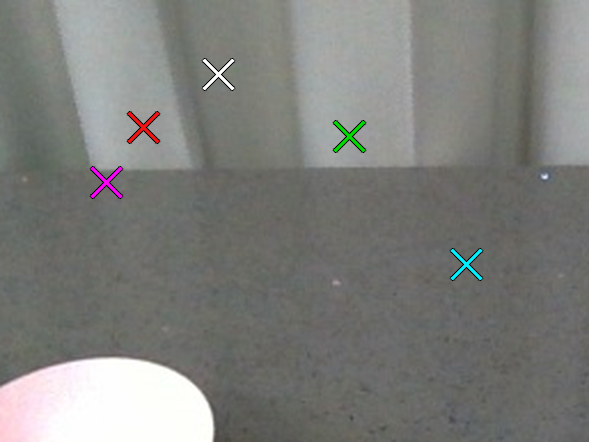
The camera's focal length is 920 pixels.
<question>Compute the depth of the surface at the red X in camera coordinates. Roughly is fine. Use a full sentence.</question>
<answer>The image puts the surface at the red X at a depth of 74 cm.</answer>
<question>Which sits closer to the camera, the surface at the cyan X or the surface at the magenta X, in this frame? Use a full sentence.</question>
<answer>Of the surface at the cyan X and the surface at the magenta X, the shallower in depth is the surface at the cyan X.</answer>
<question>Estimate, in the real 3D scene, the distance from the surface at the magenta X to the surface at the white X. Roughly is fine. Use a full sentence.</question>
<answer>Taking depth into account, the surface at the magenta X and the surface at the white X are 12 cm apart.</answer>
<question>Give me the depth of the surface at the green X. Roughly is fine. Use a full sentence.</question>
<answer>From the lens, the surface at the green X is about 72 cm away.</answer>
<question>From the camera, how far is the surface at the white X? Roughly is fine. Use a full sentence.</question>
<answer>The distance between the lens and the surface at the white X is 73 cm.</answer>
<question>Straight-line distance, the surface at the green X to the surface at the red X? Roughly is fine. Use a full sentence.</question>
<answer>A straight line from the surface at the green X to the surface at the red X would be 16 cm long.</answer>
